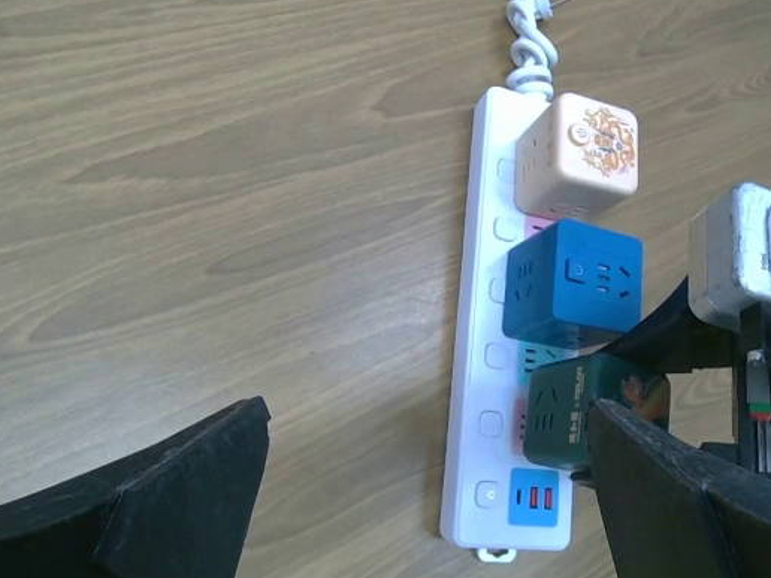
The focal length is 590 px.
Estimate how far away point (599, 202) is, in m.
0.358
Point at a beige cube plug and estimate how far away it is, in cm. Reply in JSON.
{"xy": [576, 157], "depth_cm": 33.4}
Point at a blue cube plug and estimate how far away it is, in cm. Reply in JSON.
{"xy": [573, 278], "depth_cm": 31.4}
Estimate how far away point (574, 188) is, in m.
0.342
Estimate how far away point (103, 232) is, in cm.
32.3
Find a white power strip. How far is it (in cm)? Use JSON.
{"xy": [507, 505], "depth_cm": 34.8}
